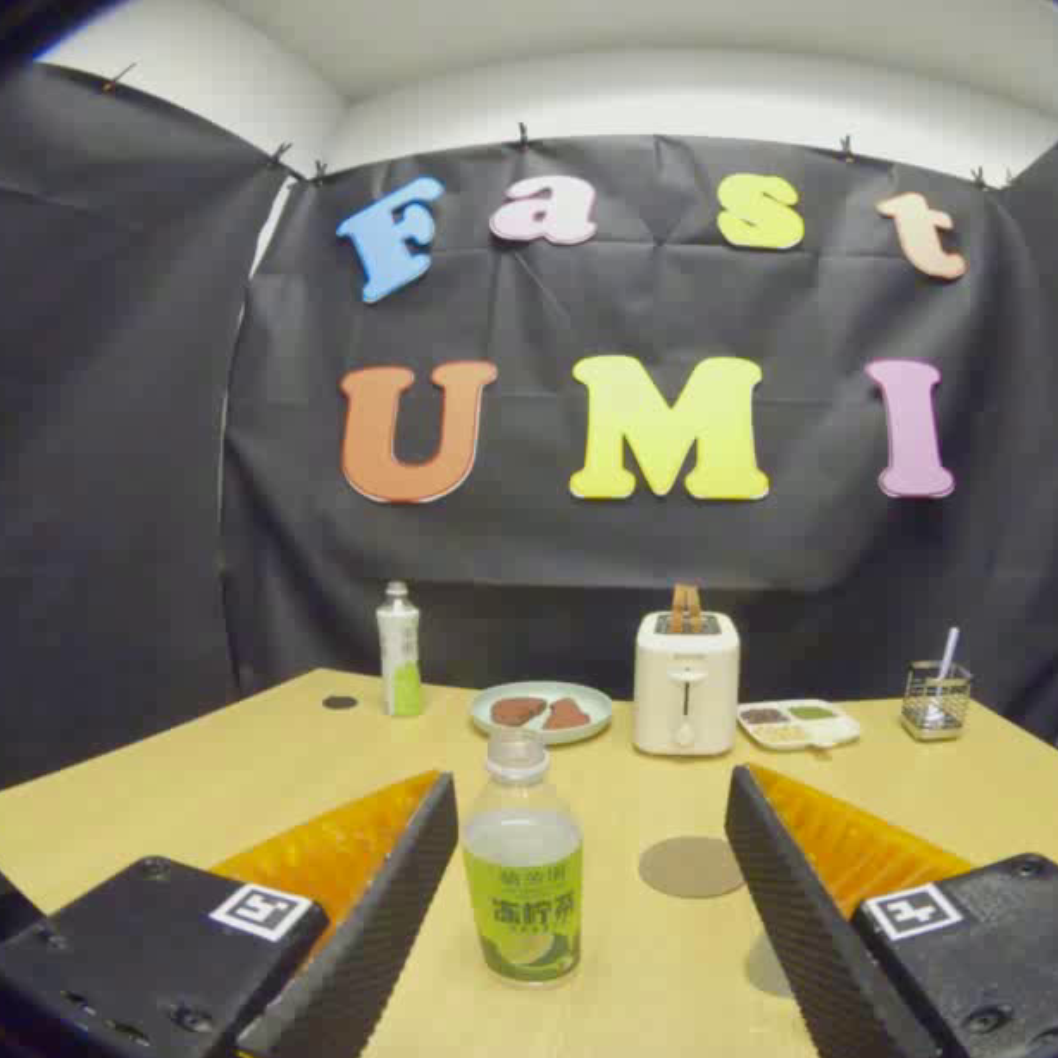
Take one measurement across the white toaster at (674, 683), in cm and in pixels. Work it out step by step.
Actual size ≈ 12.6 cm
Edges: (634, 683), (738, 683)
Size in the image = 738 - 634 = 104 px
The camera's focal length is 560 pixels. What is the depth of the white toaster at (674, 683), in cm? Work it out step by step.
Depth = focal length × actual size / size in the image = 560 × 12.6 / 104 = 67.8 cm
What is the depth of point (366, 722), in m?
0.70
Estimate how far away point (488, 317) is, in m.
1.00
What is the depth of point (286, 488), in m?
0.94
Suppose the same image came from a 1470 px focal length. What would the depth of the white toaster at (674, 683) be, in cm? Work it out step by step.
Depth = focal length × actual size / size in the image = 1470 × 12.6 / 104 = 178.1 cm
